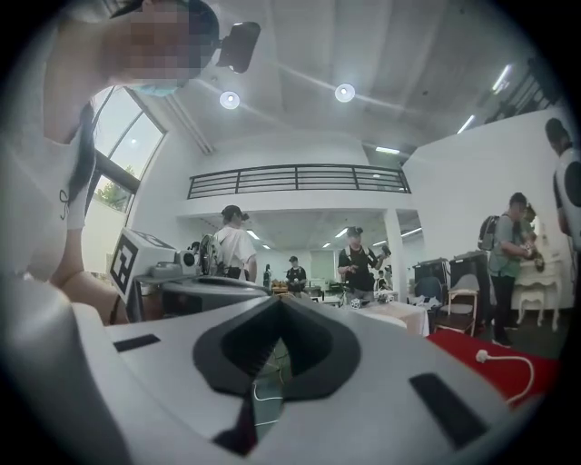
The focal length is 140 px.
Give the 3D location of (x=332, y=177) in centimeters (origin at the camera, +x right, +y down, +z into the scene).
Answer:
(104.0, -119.3, 287.6)

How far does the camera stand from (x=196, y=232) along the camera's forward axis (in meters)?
3.468

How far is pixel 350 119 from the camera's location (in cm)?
289.7

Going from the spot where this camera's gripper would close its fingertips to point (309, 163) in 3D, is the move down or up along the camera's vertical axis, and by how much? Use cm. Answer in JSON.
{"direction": "up", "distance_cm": 163.2}

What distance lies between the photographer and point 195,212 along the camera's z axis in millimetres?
2869

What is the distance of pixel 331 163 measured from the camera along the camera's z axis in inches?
115.88

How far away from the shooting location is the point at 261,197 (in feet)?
9.129

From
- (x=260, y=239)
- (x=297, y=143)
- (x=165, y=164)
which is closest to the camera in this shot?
(x=165, y=164)

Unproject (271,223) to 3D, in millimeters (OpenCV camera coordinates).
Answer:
(-399, -184, 3722)

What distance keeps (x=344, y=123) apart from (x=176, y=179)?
4.557 meters

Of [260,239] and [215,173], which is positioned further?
[260,239]

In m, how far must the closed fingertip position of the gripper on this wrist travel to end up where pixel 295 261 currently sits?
2.885

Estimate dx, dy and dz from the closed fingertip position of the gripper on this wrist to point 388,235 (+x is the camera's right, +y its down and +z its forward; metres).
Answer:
(2.142, 0.053, 2.354)

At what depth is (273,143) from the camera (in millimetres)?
3204

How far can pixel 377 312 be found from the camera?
986 mm

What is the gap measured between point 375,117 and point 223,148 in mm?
4344

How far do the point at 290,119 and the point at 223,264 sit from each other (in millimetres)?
3793

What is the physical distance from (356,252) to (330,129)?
347.1cm

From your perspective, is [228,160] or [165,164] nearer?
[165,164]

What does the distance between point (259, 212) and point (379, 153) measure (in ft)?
12.593

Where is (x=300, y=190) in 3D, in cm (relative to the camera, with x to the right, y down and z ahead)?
(29.8, -82.8, 273.6)

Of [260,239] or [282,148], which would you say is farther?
[260,239]

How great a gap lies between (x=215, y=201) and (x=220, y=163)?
45.14 inches

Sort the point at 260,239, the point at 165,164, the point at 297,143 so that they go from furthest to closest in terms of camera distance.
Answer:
the point at 260,239 → the point at 297,143 → the point at 165,164

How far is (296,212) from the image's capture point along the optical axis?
273.2 centimetres

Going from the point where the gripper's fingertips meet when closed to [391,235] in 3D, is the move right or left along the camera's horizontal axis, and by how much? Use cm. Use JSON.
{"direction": "right", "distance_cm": 213.5}

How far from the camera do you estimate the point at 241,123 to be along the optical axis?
294.0 cm
